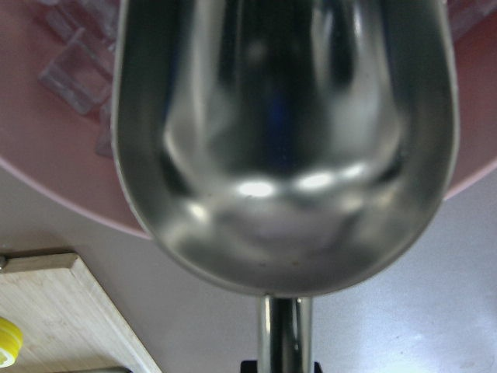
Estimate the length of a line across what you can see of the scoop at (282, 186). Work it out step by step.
Real span ≈ 10.7 cm
Endpoints: (123, 186), (446, 186)
Span in the image = 446 − 123 = 323 px
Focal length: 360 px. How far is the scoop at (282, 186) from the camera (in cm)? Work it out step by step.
Distance = focal length × real span ÷ span in the image = 360 × 10.7 ÷ 323 = 11.9 cm
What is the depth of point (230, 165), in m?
0.12
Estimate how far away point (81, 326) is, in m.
0.33
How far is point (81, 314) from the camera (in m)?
0.32
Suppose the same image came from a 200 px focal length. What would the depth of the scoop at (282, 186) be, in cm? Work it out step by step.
Distance = focal length × real span ÷ span in the image = 200 × 10.7 ÷ 323 = 6.6 cm
